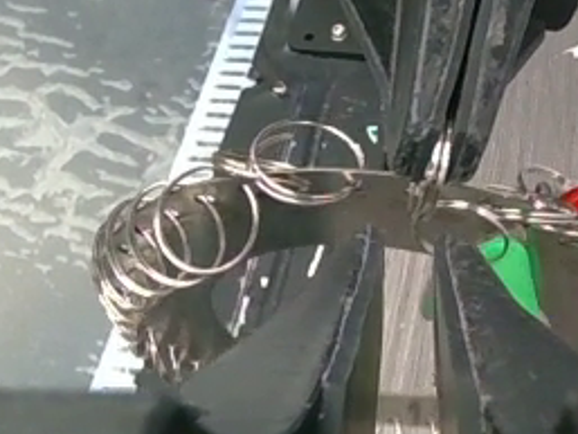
farther from lens, the surface at [417, 59] or the surface at [88, 97] ... The surface at [88, 97]
the surface at [511, 309] depth ... 0.104 m
distance camera to the surface at [511, 55] ... 0.153 m
